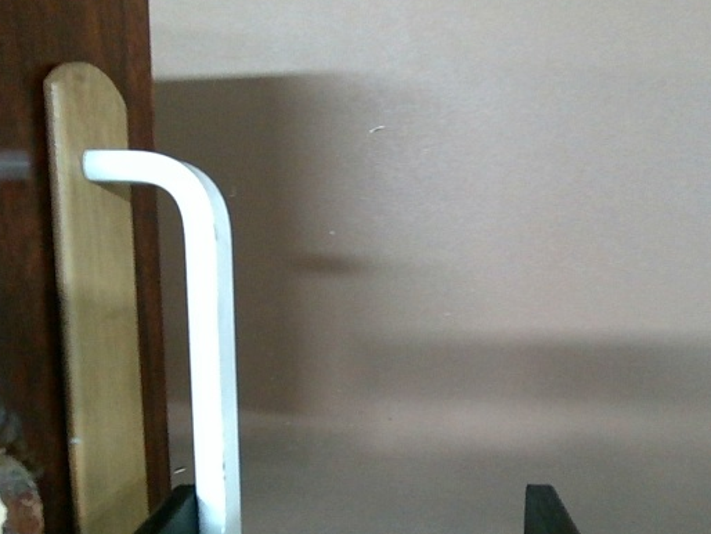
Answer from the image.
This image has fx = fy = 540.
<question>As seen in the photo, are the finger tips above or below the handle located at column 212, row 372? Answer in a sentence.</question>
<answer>The finger tips appear below the handle located at column 212, row 372 in the photo.</answer>
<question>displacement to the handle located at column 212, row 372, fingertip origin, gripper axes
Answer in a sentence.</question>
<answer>The fingertips will meet the handle located at column 212, row 372 after a gripper-frame move of 0.037 m left, 0.046 m up and 0.029 m back.</answer>
